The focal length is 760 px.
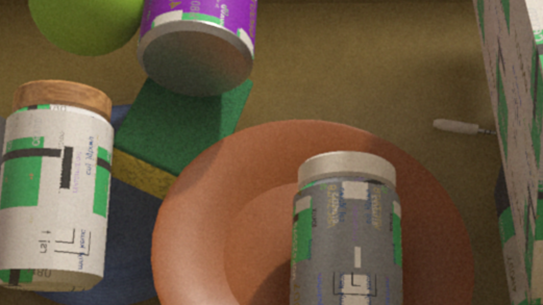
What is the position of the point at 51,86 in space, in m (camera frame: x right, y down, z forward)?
(-0.127, -0.038, 0.450)

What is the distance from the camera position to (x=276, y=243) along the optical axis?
18.81 inches

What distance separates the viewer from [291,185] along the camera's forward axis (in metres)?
0.503

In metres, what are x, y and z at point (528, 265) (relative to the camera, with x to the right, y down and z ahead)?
(0.138, 0.061, 0.399)

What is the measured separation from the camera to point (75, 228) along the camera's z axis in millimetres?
431

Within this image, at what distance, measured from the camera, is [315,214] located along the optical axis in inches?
16.25

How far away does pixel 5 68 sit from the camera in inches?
24.98

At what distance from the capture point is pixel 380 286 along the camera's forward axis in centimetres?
39.4

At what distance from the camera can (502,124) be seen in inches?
18.06

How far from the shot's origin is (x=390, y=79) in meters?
0.605

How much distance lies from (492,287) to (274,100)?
221 millimetres

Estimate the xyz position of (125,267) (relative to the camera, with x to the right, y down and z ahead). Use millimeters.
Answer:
(-97, 77, 512)

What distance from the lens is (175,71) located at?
0.497m
